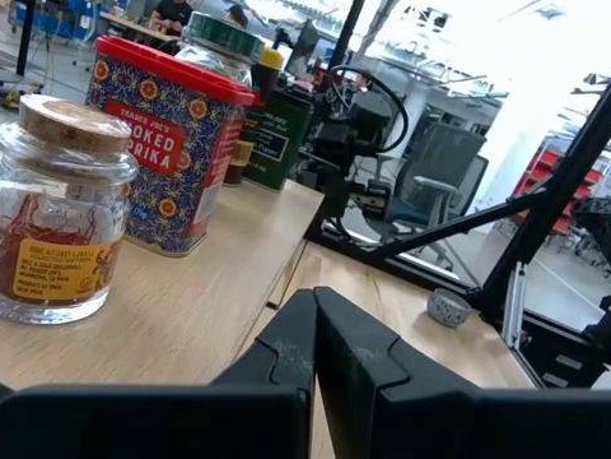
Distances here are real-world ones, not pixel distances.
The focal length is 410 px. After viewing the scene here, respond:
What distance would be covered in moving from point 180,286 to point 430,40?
5256 millimetres

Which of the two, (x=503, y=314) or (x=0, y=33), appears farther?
(x=0, y=33)

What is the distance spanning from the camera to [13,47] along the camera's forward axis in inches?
164.95

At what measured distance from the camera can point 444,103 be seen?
4.709m

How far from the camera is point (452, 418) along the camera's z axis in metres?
0.039

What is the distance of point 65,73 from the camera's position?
4.309 meters

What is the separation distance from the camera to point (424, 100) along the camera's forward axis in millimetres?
4759

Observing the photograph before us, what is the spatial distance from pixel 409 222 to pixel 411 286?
6.650ft

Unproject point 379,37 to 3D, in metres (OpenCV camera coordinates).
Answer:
(0.847, -2.208, 4.822)

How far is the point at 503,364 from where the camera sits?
58.3 cm

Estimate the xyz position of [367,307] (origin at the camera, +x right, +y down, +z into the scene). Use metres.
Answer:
(0.083, 0.107, 0.569)

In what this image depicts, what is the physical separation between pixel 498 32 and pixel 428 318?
16.134 ft

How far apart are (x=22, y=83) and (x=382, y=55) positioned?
375.3 cm

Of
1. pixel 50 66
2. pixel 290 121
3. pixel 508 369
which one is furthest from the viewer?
pixel 50 66

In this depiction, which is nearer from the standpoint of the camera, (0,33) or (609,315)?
(609,315)

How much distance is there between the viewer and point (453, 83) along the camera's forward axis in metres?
4.626

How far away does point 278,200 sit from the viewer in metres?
0.356

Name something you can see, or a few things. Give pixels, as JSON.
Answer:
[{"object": "red-topped tin", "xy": [167, 140]}, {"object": "tiny clear jar", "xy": [49, 209]}]
